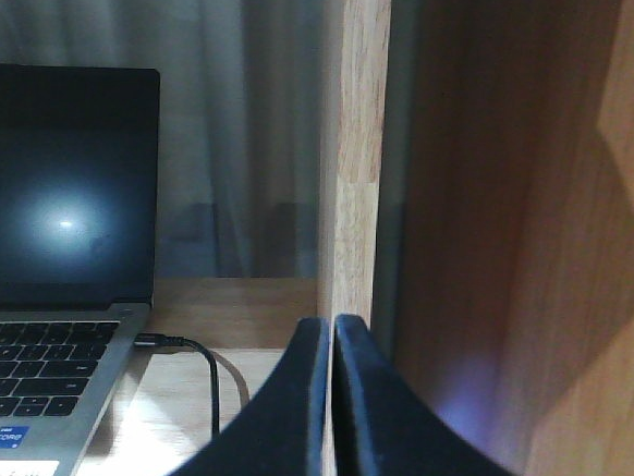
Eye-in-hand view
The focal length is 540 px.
- Is point (478, 296) farther from the camera than the brown side panel seen at (524, 227), or is it the other way around? Answer in a sentence.
- Point (478, 296) is the more distant one.
- Depth to point (211, 453), please. Answer in a sentence.
- It's 6.7 cm away.
- For the log: distance between point (584, 418) and the brown side panel seen at (524, 227)? Tell me briefly.
- Straight line: 13.0 cm.
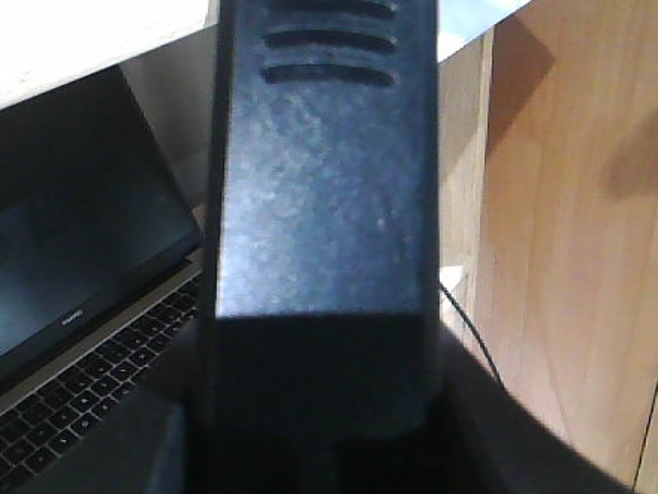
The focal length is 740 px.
- Is the wooden side panel seen at (600, 187) farther from the camera than the black stapler seen at (323, 142), or is it the other way around? Answer in a sentence.
- The wooden side panel is the more distant one.
- Depth to point (0, 157), please. Answer in a sentence.
- It's 57.7 cm away.
- For the log: distance between the wooden side panel seen at (600, 187) and the black stapler seen at (323, 142)? Tell me briefly.
- Straight line: 69.1 cm.
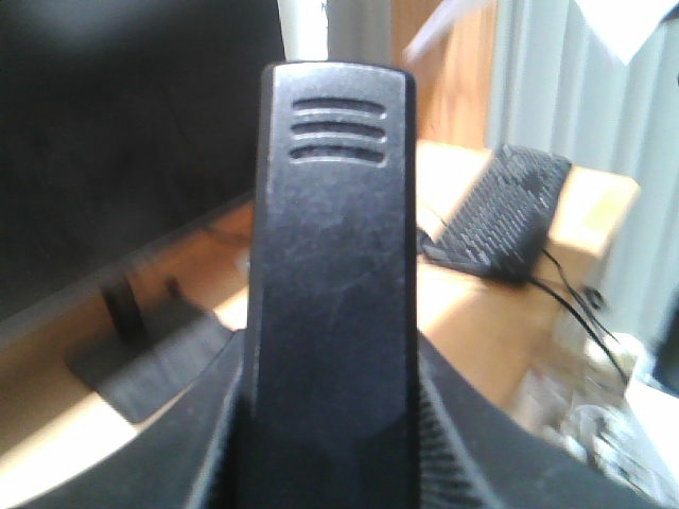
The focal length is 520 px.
- Is the black stapler seen at (330, 266) farther from the camera than point (73, 290), or is it the other way around? Answer in a sentence.
- Point (73, 290) is the more distant one.
- Depth to the black keyboard seen at (493, 212), please. Answer in a sentence.
- It's 84.5 cm away.
- For the log: distance between the black stapler seen at (330, 266) and point (390, 335)? Tell me briefly.
- Straight line: 1.7 cm.
